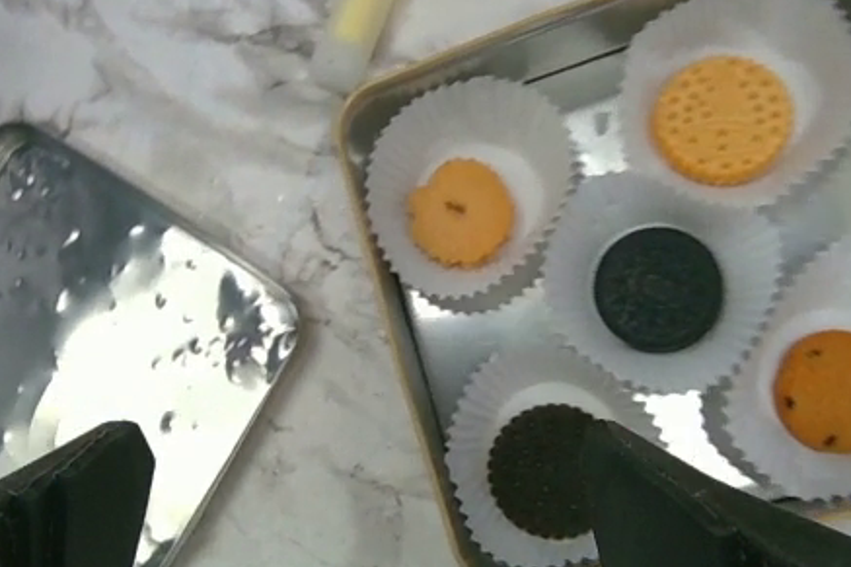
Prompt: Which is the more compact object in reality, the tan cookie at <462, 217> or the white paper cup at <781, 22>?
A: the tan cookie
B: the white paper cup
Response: A: the tan cookie

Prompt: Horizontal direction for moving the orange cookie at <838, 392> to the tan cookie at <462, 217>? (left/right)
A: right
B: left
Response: B: left

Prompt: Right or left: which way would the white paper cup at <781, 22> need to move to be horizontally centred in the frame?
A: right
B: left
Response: B: left

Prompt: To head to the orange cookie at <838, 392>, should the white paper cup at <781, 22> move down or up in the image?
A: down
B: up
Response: A: down

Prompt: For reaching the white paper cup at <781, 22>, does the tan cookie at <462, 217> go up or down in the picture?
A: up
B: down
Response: A: up

